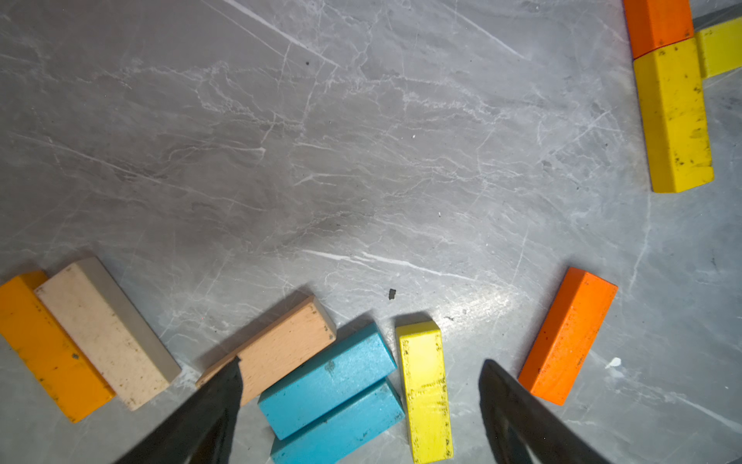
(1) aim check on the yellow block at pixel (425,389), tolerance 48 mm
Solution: No
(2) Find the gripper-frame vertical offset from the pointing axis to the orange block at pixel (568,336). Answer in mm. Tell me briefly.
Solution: Move 58 mm down.
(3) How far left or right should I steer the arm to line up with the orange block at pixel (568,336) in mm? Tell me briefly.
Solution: From here, 144 mm right.
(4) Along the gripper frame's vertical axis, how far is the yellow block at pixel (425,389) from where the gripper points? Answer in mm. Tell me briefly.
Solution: It's 83 mm down in the gripper's frame.
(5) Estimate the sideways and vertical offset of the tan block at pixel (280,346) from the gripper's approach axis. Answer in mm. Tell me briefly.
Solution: Go 52 mm left and 49 mm down.
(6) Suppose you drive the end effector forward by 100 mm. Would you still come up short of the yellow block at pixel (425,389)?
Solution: No
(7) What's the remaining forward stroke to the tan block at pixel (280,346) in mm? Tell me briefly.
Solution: Roughly 53 mm.
